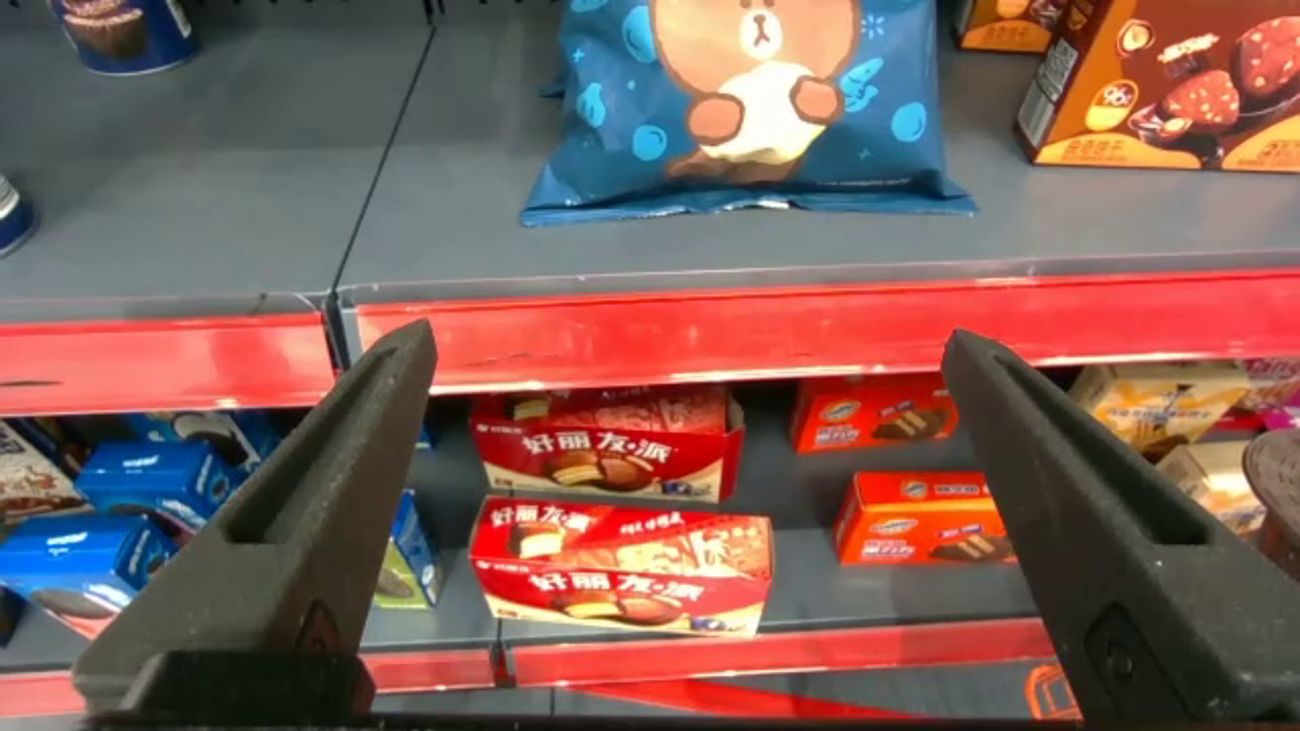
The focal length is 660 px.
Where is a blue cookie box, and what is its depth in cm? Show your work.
Pixel: (84, 555)
Endpoints: (88, 516), (88, 593)
Size in pixels = 593 − 516 = 77 px
Real size ≈ 5.5 cm
Distance from the camera = focal length × real size ÷ size in pixels = 660 × 5.5 ÷ 77 = 47.1 cm
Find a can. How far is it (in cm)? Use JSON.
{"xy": [133, 33], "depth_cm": 37.6}
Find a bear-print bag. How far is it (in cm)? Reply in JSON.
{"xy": [752, 102], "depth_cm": 24.7}
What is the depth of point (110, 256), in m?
0.282
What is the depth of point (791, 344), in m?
0.269
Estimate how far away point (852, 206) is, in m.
0.293
